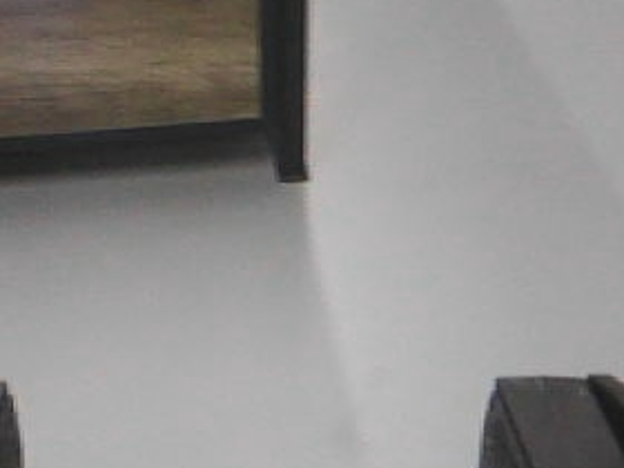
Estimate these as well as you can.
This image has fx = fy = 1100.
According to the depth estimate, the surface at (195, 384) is 1.42 metres from the camera.
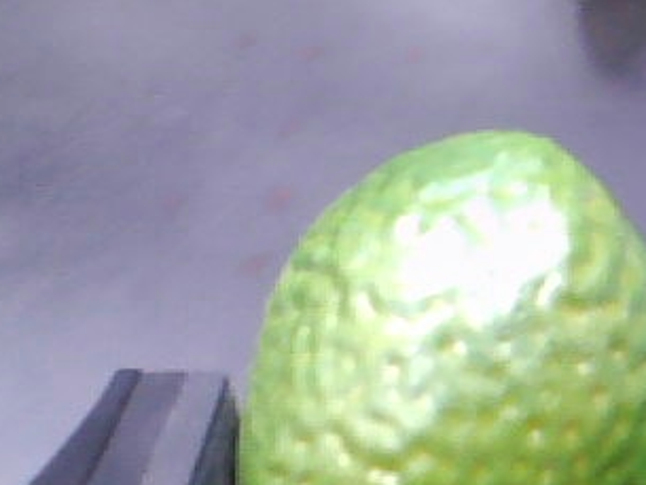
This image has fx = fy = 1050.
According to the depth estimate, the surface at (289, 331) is 0.11 metres from the camera.
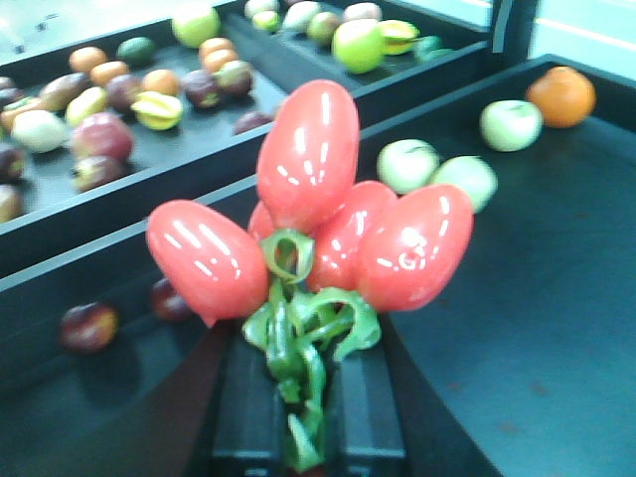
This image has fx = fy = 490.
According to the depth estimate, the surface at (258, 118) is 0.85 metres from the camera.
